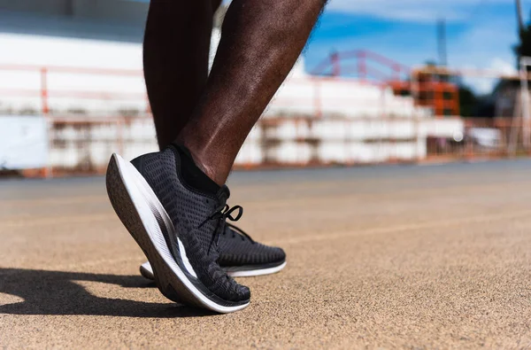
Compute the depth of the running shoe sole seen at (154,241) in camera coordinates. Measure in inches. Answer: 52.6 inches.
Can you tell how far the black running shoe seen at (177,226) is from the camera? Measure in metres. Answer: 1.382 metres.
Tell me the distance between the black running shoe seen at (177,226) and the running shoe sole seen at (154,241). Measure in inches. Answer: 2.2 inches.
